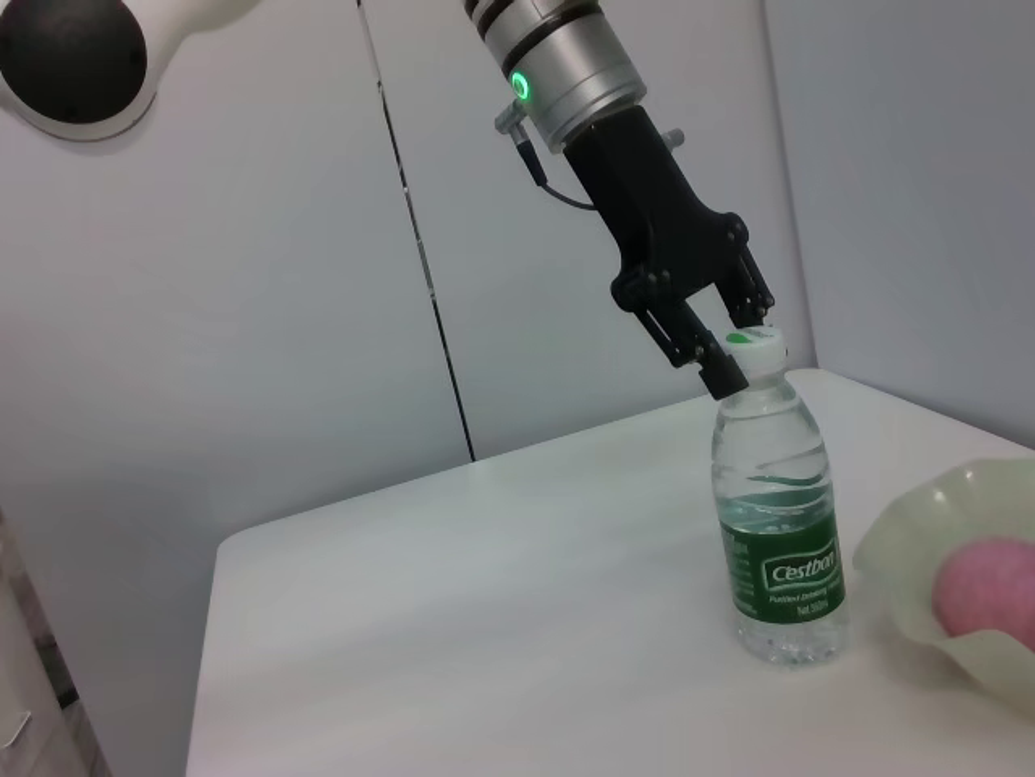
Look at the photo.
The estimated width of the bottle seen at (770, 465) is six centimetres.
